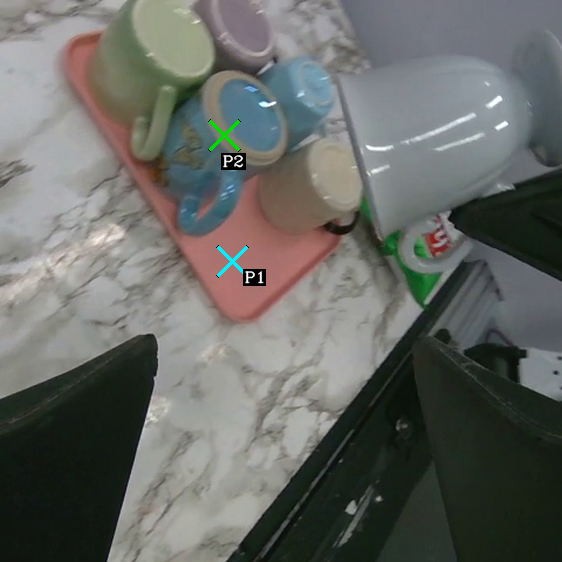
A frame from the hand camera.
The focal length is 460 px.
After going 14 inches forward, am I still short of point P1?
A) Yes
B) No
B)
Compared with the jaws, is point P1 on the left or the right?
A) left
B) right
A)
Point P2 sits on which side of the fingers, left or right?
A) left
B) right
A)
